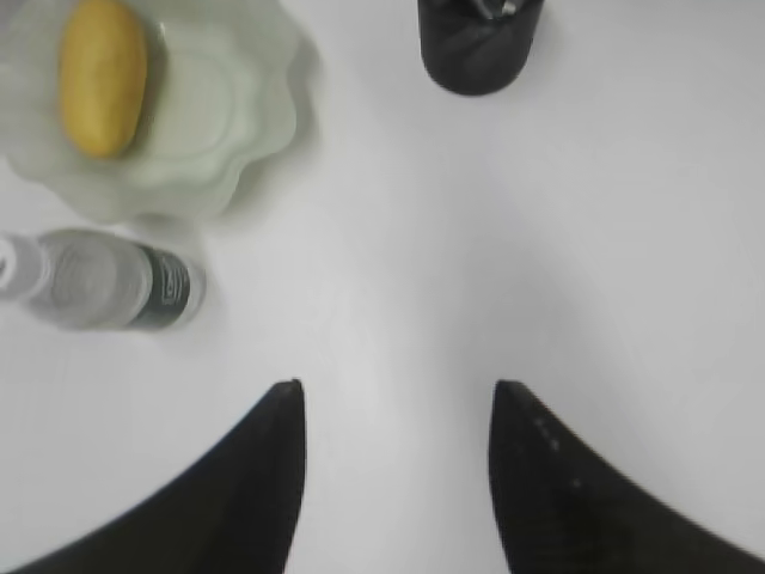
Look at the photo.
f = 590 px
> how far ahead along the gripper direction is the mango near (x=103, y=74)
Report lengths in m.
Along the tool axis, the mango near (x=103, y=74) sits beyond the tool tip by 0.310 m.
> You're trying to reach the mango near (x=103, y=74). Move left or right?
To center on the mango near (x=103, y=74), the arm must translate left.
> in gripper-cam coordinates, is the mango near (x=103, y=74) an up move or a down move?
To be aimed dead at the mango near (x=103, y=74), I should move in my camera view up.
